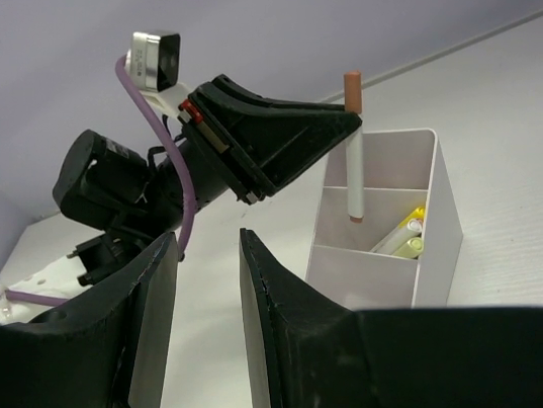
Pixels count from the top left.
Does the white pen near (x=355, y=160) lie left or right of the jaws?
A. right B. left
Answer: A.
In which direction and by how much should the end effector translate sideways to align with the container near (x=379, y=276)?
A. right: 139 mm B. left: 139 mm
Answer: A.
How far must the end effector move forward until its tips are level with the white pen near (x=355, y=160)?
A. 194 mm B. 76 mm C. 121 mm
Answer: C.
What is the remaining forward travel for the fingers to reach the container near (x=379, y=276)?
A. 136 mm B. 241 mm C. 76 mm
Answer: C.
